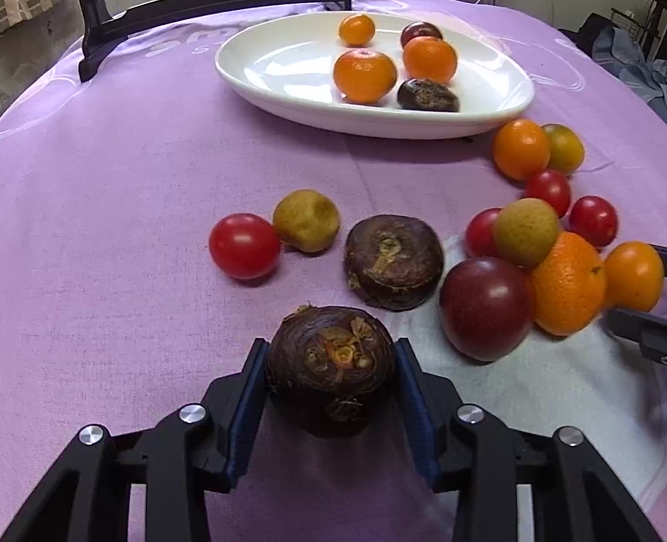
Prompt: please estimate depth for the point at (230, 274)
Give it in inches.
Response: 5.3 in

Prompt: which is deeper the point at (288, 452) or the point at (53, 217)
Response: the point at (53, 217)

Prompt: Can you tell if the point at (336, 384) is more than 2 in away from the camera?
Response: yep

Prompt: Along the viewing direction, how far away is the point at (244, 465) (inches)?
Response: 3.0 in

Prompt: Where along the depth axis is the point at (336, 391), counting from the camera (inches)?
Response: 3.8 in

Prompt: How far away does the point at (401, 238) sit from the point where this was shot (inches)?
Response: 5.4 in

